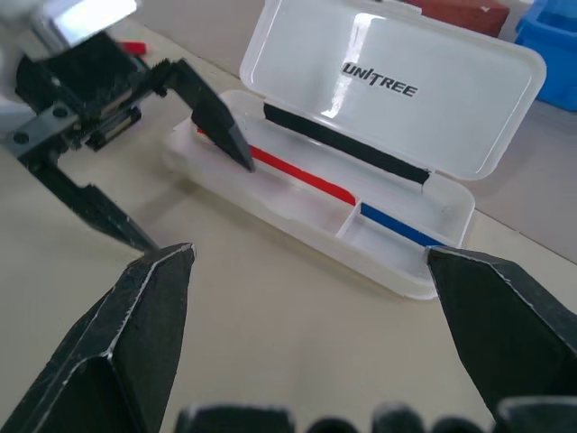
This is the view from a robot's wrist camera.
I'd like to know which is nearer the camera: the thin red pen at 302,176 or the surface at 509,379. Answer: the surface at 509,379
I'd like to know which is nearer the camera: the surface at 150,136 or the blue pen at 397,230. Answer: the blue pen at 397,230
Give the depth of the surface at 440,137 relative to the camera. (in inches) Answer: 9.5 in
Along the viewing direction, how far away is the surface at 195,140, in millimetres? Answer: 258 mm
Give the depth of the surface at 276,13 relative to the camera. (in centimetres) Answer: 27.4 cm
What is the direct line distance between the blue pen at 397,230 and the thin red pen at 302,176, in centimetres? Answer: 7.2 cm
